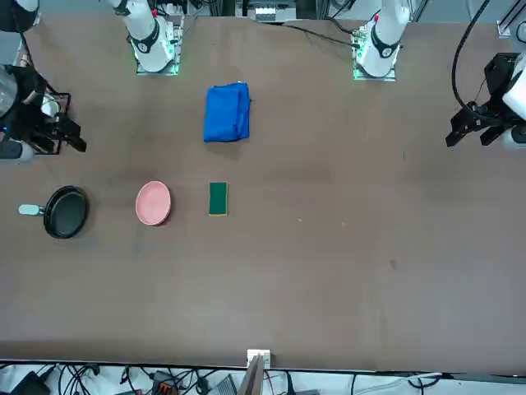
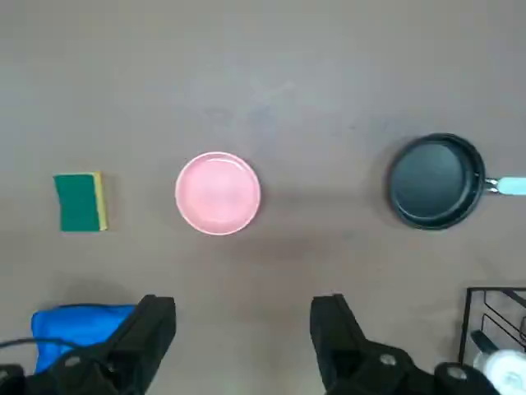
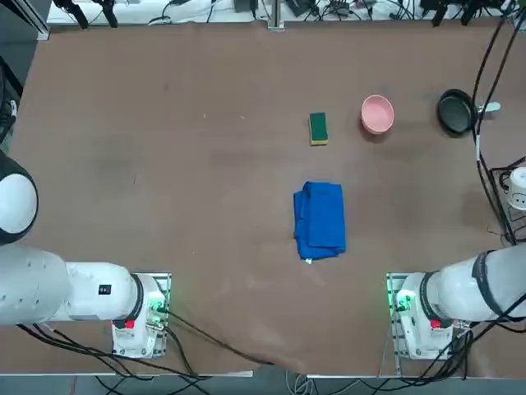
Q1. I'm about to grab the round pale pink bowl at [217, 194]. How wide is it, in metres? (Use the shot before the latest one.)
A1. 0.137 meters

